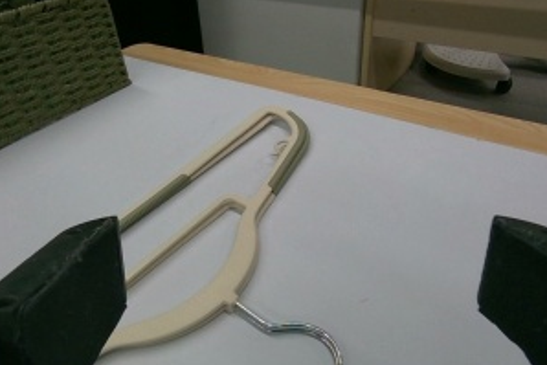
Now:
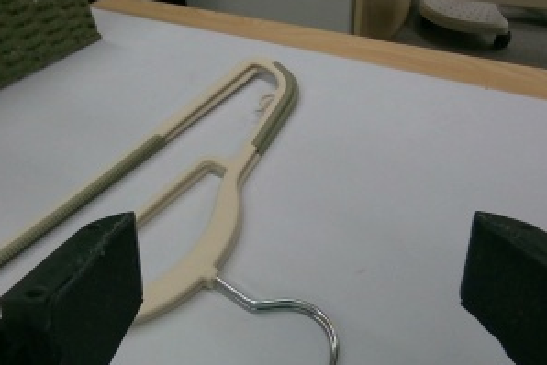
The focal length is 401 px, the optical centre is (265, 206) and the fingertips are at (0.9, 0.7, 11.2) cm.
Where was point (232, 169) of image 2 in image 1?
[250, 207]
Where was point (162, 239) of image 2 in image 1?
[186, 268]
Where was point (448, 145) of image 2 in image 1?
[443, 191]
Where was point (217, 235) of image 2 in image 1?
[237, 265]
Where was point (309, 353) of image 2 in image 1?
out of view
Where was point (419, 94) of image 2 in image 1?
[417, 143]
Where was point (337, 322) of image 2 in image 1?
[343, 346]
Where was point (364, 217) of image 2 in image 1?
[368, 253]
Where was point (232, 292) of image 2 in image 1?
[250, 316]
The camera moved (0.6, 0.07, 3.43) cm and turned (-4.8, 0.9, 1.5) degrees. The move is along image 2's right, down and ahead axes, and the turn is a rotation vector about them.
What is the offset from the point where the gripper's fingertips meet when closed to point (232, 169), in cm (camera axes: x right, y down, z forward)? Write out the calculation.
In image 1: (250, 207)
Lens distortion: small
With the camera's turn undone = (250, 207) rotated by (4.8, -0.9, -1.5) degrees = (243, 174)
Parallax in x = 243 - 232 = 11 px
Pixels from centre = 243 - 265 = -22 px
Depth = (focal length * move right - pixels from centre * move ahead) / parallax = (401 * 0.6 - (-22) * 3.43) / 11 = (240.6 - (-75.46)) / 11 = 316.06 / 11 = 28.7 cm
Right of the camera = (x - centre x) * depth / focal length = (232 - 265) * 28.7 / 401 = -2.4 cm
Down from the camera = (y - centre y) * depth / focal length = (169 - 206) * 28.7 / 401 = -2.6 cm
From the fingertips = (right, down, depth) - fingertips = (-2.4, -2.6, 28.7) - (0.9, 0.7, 11.2) = (-3.3, -3.3, 17.5) cm
Between the fingers? no
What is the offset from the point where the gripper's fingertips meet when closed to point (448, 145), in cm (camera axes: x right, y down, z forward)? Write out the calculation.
In image 1: (443, 191)
Lens distortion: small
With the camera's turn undone = (443, 191) rotated by (4.8, -0.9, -1.5) degrees = (436, 153)
Parallax in x = 436 - 448 = -12 px
Pixels from centre = 436 - 265 = 171 px
Depth = (focal length * move right - pixels from centre * move ahead) / parallax = (401 * 0.6 - 171 * 3.43) / (-12) = (240.6 - 586.53) / (-12) = -345.93 / (-12) = 28.8 cm
Right of the camera ~ 13.3 cm
Down from the camera ~ -4.4 cm
From the fingertips = (right, down, depth) - fingertips = (13.3, -4.4, 28.8) - (0.9, 0.7, 11.2) = (12.4, -5.1, 17.6) cm
Between the fingers? no
